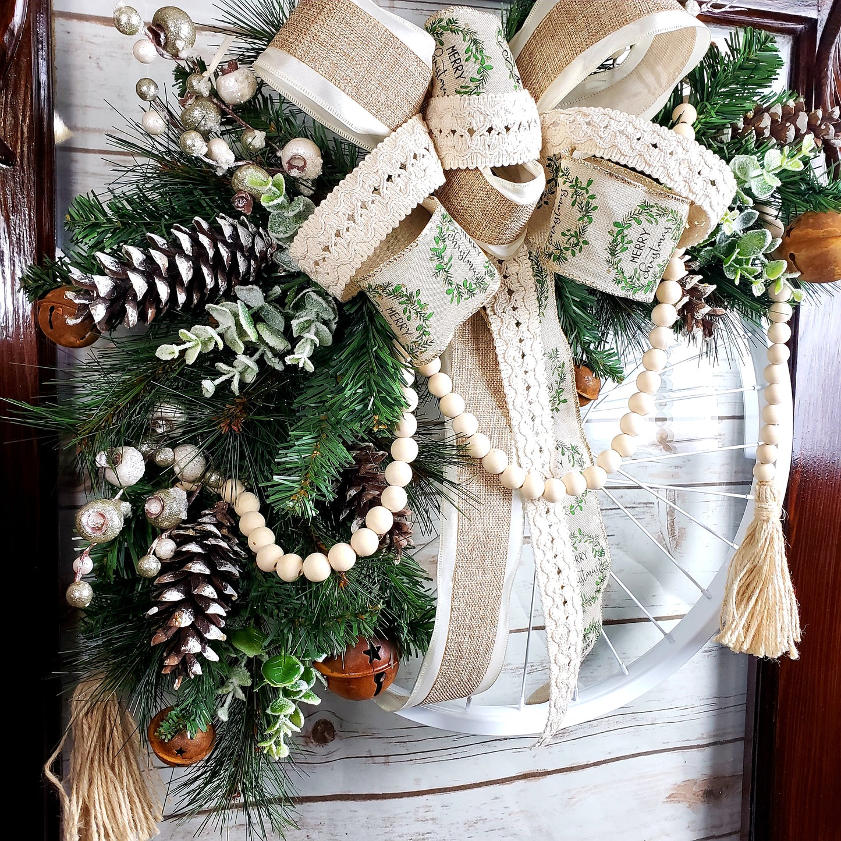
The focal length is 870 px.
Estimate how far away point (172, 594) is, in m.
0.453
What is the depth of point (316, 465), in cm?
44.5
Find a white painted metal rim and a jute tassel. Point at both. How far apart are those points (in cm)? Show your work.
White painted metal rim: at (649, 659), depth ≈ 65.9 cm
Jute tassel: at (761, 586), depth ≈ 58.0 cm
Offset in the image plane ≈ 8.9 cm
Depth offset = 65.9 - 58.0 = 7.9 cm
Straight-line distance = √(offset in the image plane² + depth offset²) = √(8.9² + 7.9²) = 11.9 cm
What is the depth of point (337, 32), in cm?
43.5
